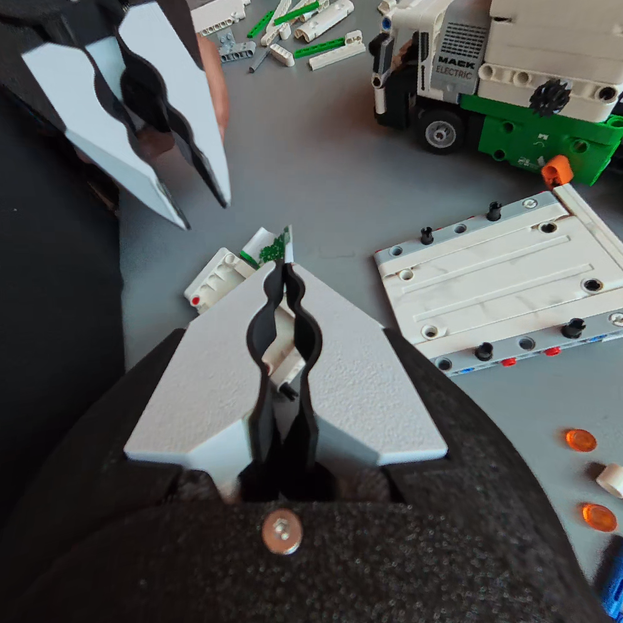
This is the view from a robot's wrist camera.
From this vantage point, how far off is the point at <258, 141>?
Close to 0.267 metres.
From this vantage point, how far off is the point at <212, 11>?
Close to 0.386 metres.
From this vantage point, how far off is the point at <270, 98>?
Close to 0.291 metres.
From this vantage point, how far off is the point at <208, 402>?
Close to 0.073 metres.
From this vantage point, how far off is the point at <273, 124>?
Close to 0.272 metres.
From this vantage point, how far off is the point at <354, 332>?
Close to 0.096 metres.
